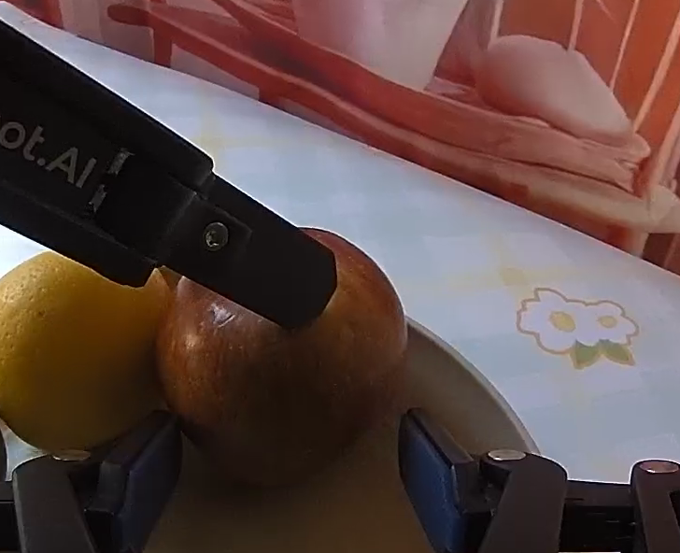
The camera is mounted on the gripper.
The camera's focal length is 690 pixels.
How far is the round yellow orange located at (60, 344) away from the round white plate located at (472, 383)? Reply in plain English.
11.0 cm or so.
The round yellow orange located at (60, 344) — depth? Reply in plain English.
The depth is 16.0 cm.
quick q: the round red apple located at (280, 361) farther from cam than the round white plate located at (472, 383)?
no
